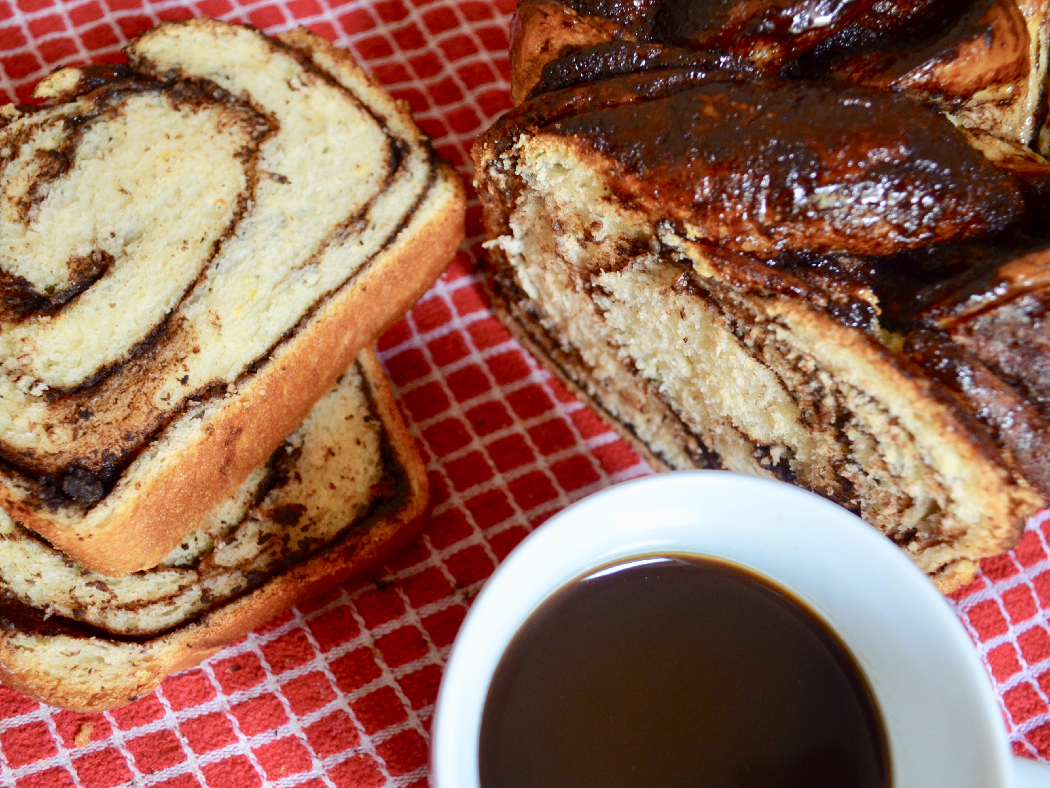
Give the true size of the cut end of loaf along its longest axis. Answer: roughly 11.3 cm
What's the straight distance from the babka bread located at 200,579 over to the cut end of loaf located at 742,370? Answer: roughly 10.9 cm
